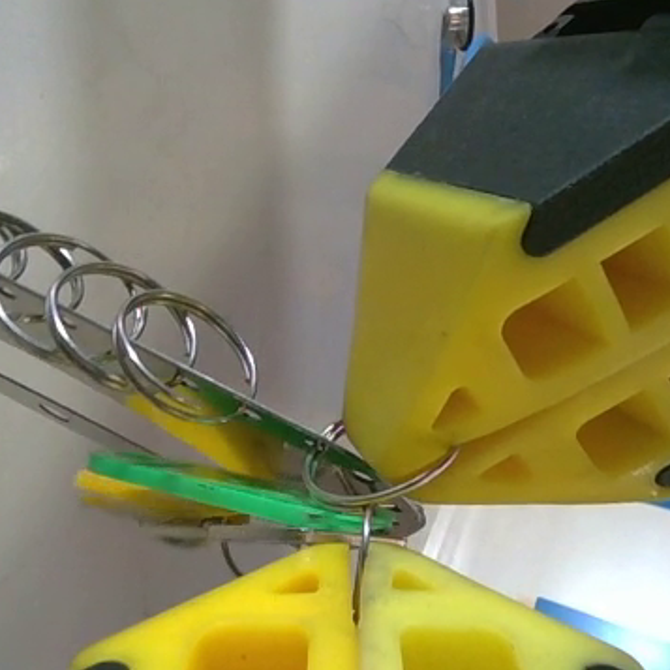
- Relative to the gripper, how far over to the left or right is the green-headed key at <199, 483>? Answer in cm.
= left: 2.2
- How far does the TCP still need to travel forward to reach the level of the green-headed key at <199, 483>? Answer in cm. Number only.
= 1.4
